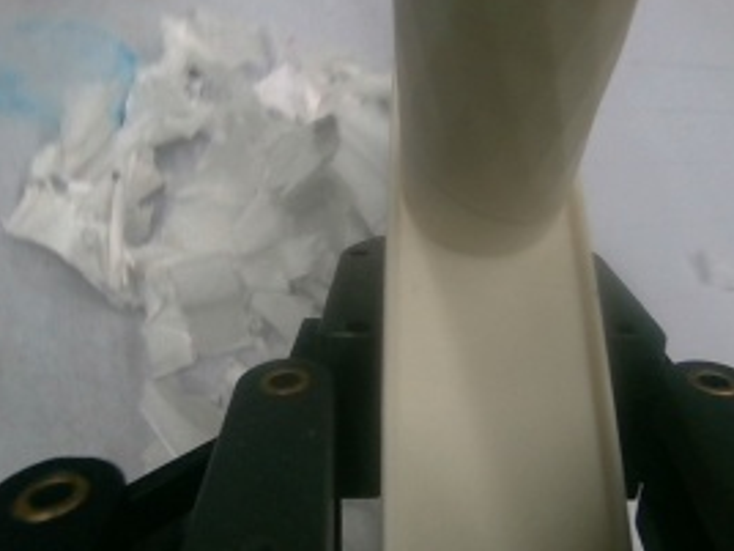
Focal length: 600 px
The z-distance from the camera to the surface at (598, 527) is 6.5 centimetres.
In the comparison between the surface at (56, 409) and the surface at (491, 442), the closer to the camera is the surface at (491, 442).
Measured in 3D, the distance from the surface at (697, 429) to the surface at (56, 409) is 13.8 centimetres.
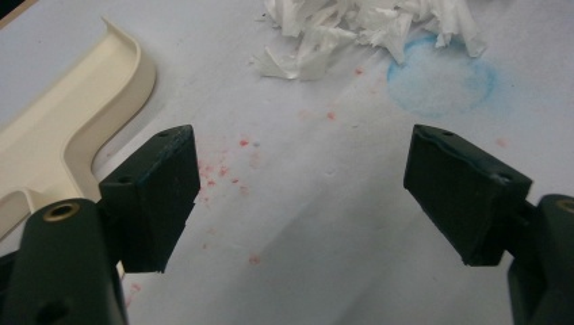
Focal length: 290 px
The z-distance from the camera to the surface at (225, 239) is 12.8 centimetres.
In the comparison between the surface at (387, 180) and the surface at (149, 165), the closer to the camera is the surface at (149, 165).
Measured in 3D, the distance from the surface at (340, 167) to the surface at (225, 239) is 5.9 centimetres.
